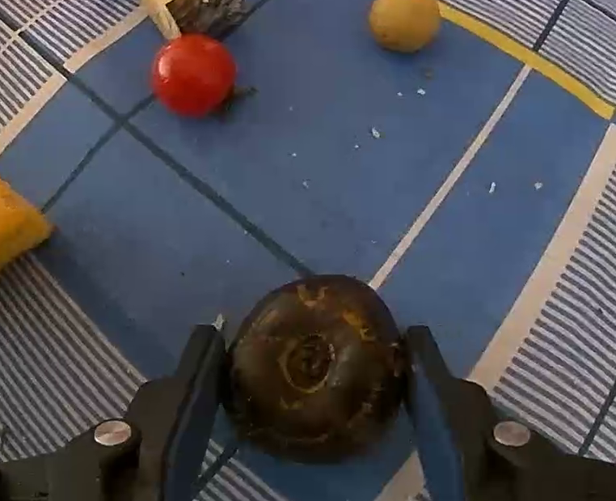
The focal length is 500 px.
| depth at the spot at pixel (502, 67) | 16 cm |
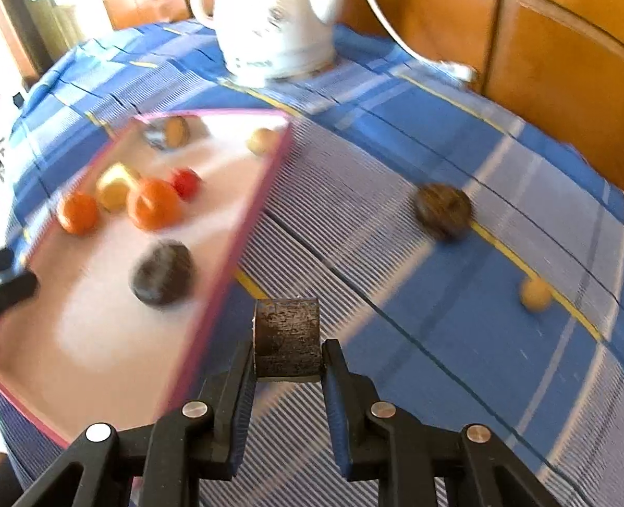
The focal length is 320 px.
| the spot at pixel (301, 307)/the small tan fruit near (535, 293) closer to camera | the spot at pixel (301, 307) |
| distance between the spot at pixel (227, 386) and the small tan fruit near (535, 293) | 21 cm |
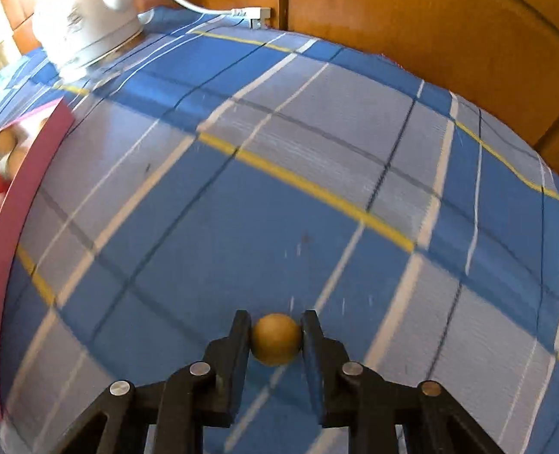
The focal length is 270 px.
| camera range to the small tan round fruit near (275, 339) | 11 cm |
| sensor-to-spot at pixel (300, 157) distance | 17 cm |
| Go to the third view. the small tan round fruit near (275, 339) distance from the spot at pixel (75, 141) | 24 cm |
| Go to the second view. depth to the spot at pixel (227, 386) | 8 cm |
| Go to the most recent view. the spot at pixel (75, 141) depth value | 18 cm |
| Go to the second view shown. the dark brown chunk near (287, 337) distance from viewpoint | 11 cm |
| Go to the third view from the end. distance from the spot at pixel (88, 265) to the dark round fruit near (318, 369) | 8 cm |
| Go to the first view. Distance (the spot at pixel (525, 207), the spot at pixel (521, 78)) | 5 cm |
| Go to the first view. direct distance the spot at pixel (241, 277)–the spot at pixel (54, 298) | 6 cm |
